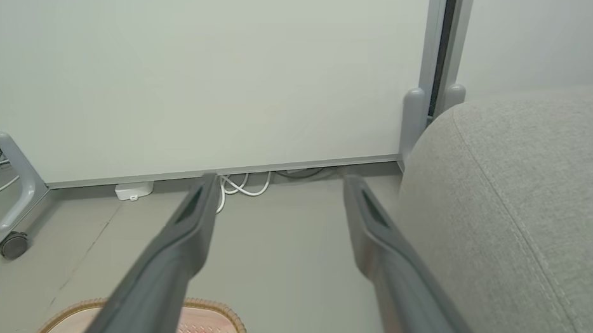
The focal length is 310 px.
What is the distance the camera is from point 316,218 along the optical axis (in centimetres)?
70.7

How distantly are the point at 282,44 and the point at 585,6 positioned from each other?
54.1 centimetres

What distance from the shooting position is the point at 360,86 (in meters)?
0.635

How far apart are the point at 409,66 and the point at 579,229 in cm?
47.1

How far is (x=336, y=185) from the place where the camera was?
0.788 meters

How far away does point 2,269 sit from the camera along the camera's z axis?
0.661 m

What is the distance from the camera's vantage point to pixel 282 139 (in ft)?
2.326

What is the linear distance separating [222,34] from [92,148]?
1.423 feet

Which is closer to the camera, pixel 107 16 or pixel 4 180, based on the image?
pixel 107 16

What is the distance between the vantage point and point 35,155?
28.64 inches

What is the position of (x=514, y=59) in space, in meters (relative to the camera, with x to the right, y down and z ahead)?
(0.421, -0.207, 0.604)

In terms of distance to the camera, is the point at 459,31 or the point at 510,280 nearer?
the point at 510,280

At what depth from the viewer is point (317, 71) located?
2.016ft

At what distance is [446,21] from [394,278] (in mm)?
629

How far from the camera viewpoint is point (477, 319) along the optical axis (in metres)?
0.228

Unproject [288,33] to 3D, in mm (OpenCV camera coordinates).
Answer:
(-16, -245, 570)

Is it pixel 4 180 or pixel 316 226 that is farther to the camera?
pixel 4 180
